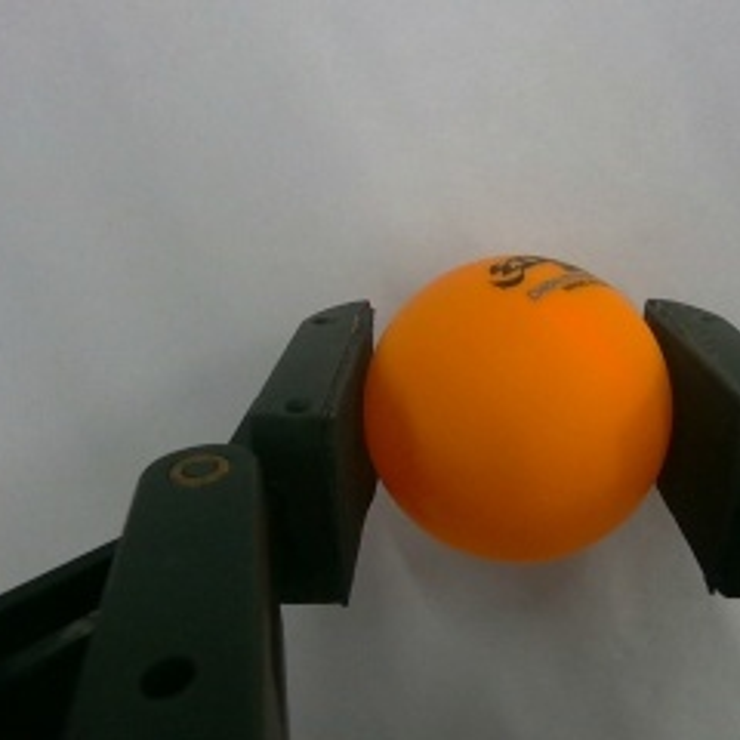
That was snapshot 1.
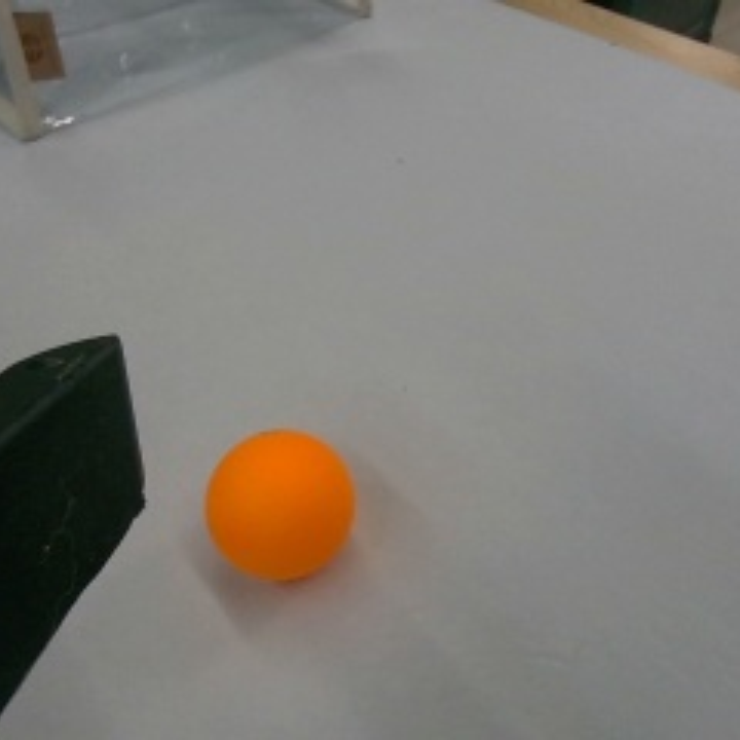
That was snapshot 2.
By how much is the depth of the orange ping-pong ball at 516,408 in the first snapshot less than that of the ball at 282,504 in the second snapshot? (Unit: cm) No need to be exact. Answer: 9 centimeters
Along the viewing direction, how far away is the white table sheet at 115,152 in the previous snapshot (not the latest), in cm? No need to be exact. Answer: approx. 11 centimeters
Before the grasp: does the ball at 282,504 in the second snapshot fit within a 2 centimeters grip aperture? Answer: nope
